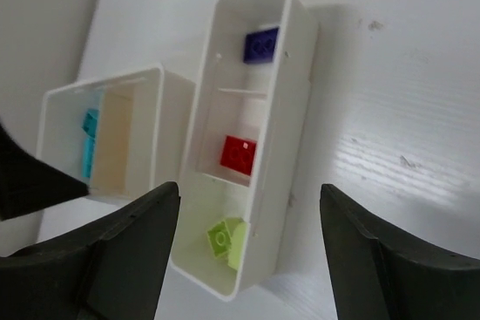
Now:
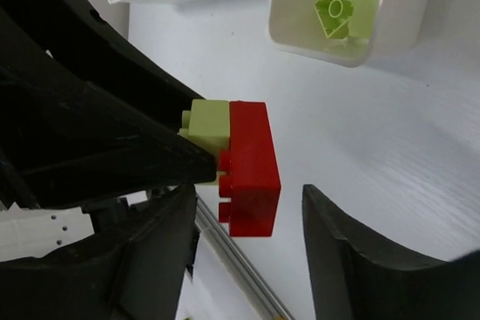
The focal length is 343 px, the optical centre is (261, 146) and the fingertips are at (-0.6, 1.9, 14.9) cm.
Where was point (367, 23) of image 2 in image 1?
[237, 264]
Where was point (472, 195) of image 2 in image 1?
out of view
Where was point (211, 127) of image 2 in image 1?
out of view
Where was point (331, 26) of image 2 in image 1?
[217, 250]
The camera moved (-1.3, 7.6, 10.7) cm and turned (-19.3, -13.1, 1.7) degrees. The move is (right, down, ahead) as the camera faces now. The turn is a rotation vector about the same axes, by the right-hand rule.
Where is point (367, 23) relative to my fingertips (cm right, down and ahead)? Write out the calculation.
Same point in image 1: (237, 264)
Lens distortion: small
Without the rotation = (237, 264) rotated by (19.3, 13.1, -1.7) degrees = (318, 144)
Parallax in y = 144 − 23 = 121 px
Pixels from centre = 144 − 146 = -2 px
Depth = (focal length × move down − pixels from centre × move ahead) / parallax = (343 × 7.6 − (-2) × 10.7) / 121 = (2606.8 − (-21.4)) / 121 = 2628.2 / 121 = 21.7 cm
Right of the camera = (x − centre x) × depth / focal length = (367 − 261) × 21.7 / 343 = 6.7 cm
Down from the camera = (y − centre y) × depth / focal length = (23 − 146) × 21.7 / 343 = -7.8 cm
From the fingertips = (right, down, depth) − fingertips = (6.7, -7.8, 21.7) − (-0.6, 1.9, 14.9) = (7.3, -9.7, 6.8) cm
Between the fingers? no
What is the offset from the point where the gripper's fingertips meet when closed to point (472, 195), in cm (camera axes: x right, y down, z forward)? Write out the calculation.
Same point in image 1: out of view, so can't triangulate
Depth by eye ≈ 21.7 cm
Right of the camera ≈ 13.5 cm
Down from the camera ≈ 3.1 cm
From the fingertips = (right, down, depth) − fingertips = (13.5, 3.1, 21.7) − (-0.6, 1.9, 14.9) = (14.1, 1.2, 6.8) cm
Between the fingers? no
